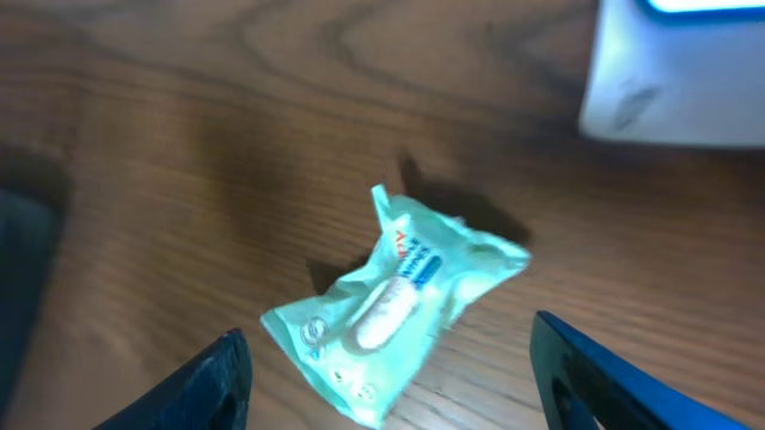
Operator: Give me the fingertip distance to the green packet located at (x=356, y=335). Use a full sentence.
Robot: Measured from the fingertips, the green packet located at (x=356, y=335) is 9.2 cm away.
